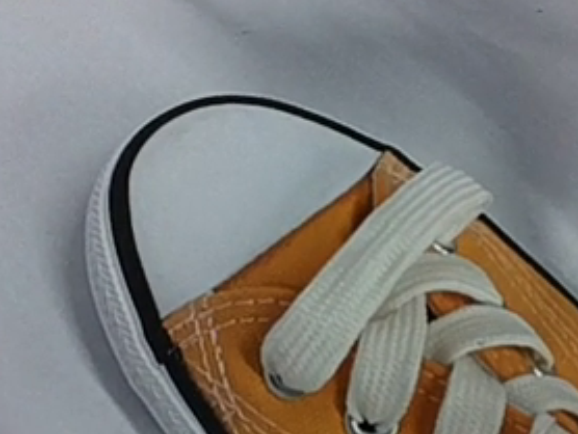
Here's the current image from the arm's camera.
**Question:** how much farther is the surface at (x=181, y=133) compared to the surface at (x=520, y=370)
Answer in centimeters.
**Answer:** That's about 2.7 centimeters.

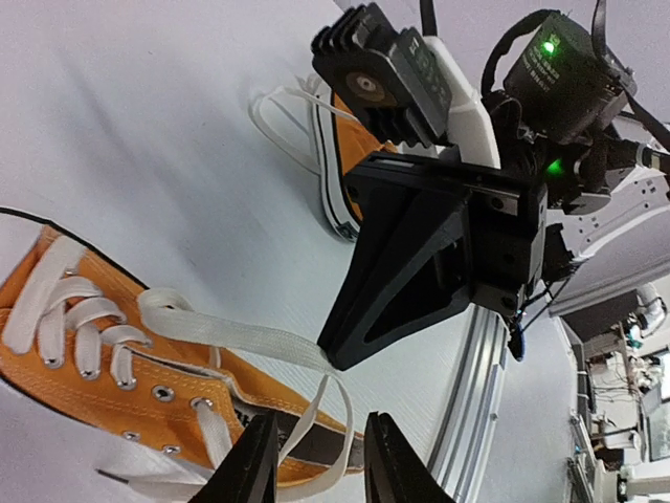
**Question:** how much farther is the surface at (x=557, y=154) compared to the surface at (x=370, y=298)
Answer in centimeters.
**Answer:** That's about 5.4 centimeters.

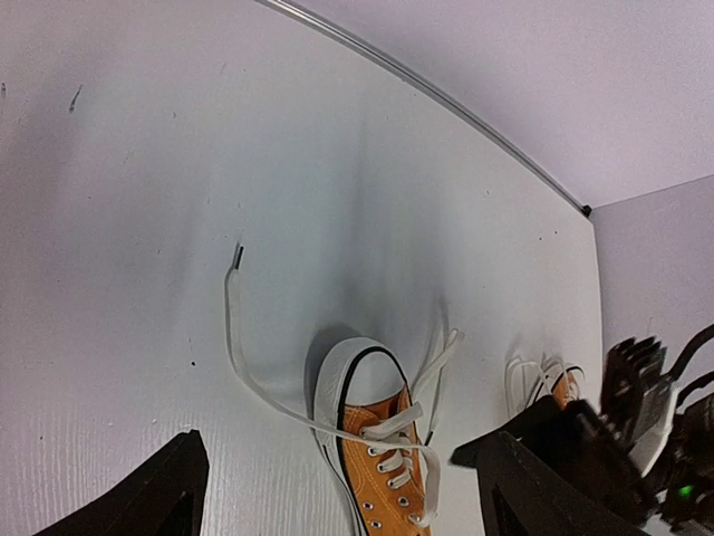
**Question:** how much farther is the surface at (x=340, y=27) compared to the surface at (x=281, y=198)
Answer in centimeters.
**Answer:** That's about 10.2 centimeters.

